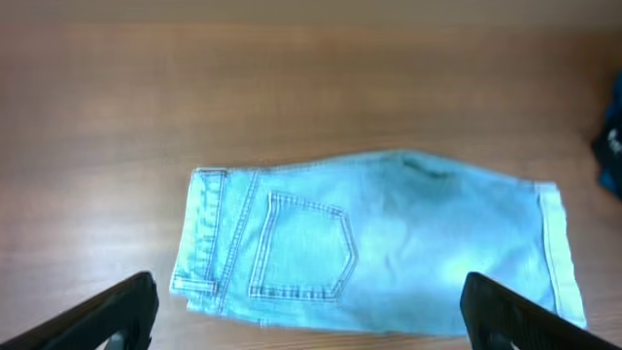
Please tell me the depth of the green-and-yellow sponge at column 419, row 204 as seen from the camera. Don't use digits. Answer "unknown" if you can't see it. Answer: unknown
Find the shorts and give the pixel. Answer "unknown" if you can't see it. Answer: column 390, row 242
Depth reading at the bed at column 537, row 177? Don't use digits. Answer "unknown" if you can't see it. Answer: unknown
